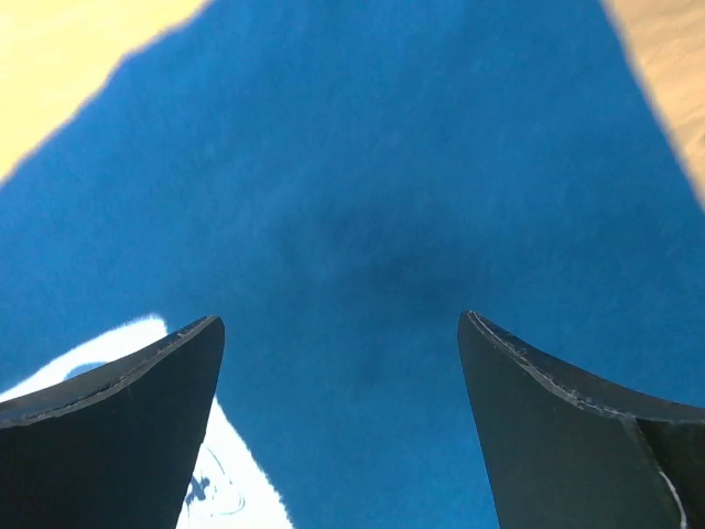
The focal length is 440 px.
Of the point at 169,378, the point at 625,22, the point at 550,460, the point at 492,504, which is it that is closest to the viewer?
the point at 550,460

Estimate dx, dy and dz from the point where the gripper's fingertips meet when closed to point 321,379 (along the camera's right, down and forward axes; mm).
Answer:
(-13, 43, 93)

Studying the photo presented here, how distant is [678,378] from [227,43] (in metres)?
0.29

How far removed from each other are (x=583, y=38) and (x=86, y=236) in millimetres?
288

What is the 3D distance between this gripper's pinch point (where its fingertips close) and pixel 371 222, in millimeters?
95

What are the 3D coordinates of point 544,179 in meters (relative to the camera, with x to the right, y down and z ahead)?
(0.096, -0.045, 0.219)

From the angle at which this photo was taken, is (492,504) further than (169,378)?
Yes

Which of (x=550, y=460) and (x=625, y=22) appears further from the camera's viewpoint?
(x=625, y=22)

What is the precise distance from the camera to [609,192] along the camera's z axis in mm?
215

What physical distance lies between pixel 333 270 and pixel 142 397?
150mm

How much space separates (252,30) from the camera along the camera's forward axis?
23.1cm

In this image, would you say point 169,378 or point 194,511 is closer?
point 169,378

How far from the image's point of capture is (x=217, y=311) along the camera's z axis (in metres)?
0.25

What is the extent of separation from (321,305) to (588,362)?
143 mm

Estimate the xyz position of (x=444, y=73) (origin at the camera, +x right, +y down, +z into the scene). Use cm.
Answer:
(4.6, -9.9, 22.0)

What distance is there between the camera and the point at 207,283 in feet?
0.81

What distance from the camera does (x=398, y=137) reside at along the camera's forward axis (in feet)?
0.74

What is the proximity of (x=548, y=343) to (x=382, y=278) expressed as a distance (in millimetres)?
92

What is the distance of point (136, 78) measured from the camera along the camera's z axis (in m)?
0.24

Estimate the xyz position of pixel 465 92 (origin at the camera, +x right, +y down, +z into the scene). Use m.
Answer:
(0.056, -0.089, 0.220)

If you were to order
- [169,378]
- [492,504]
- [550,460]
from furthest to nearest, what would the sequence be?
[492,504] → [169,378] → [550,460]

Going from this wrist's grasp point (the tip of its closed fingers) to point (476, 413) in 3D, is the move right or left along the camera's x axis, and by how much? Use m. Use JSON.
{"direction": "right", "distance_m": 0.042}

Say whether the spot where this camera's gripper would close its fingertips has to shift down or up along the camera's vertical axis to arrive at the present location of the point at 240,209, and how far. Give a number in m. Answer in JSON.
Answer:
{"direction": "up", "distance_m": 0.051}

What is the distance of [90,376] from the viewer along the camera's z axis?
9.2cm

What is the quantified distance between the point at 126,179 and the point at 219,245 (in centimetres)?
6.7

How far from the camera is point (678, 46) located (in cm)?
20.6

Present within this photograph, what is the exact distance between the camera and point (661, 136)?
0.21 meters
